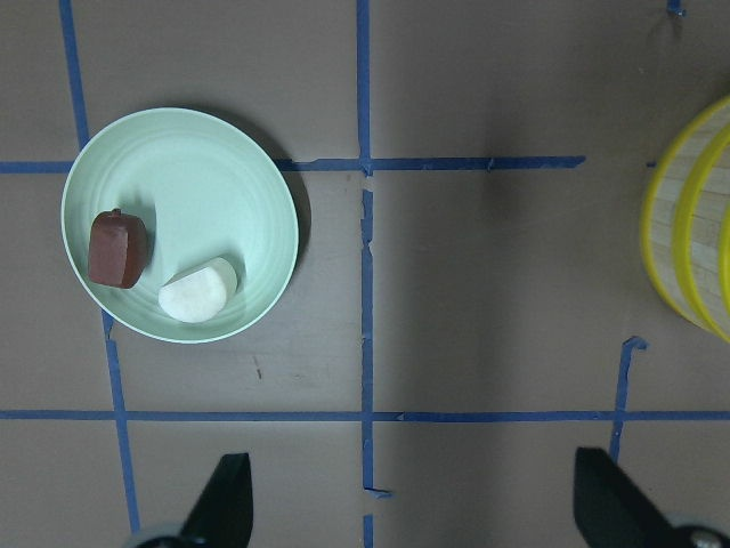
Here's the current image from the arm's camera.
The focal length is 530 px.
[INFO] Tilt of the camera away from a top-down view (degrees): 15
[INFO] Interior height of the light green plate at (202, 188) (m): 0.023
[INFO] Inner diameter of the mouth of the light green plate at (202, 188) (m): 0.188
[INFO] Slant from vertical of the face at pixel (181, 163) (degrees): 88
